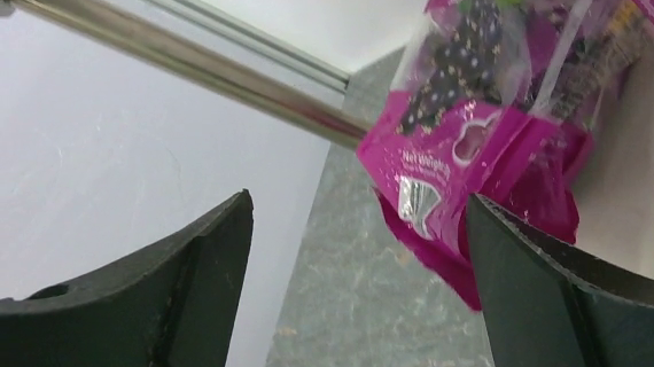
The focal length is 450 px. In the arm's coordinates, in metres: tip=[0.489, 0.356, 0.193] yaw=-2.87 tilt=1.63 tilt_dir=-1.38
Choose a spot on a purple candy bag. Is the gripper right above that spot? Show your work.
Purple candy bag: at (542, 12)
Where the gripper would land: (653, 318)
Offset right in the image ≈ 0.066 m (measured in the arm's xy plane; from this camera angle, the point appears left of the landing spot)
Offset up in the image ≈ 0.068 m
Image right, in the arm's axes = (cos(yaw), sin(yaw)) = (cos(-2.87), sin(-2.87)) = (-0.963, -0.268)
Image up, in the arm's axes = (-sin(yaw), cos(yaw)) = (0.268, -0.963)
Move = offset right · image right + offset up · image up = 0.066 · (-0.963, -0.268) + 0.068 · (0.268, -0.963) = (-0.045, -0.083) m
Goal = tip + move = (0.489, 0.356) + (-0.045, -0.083) = (0.444, 0.273) m
Length of the move = √((-0.045)² + (-0.083)²) = 0.094 m
Lined up (within 0.02 m)? 0.094 ≥ 0.02, so no
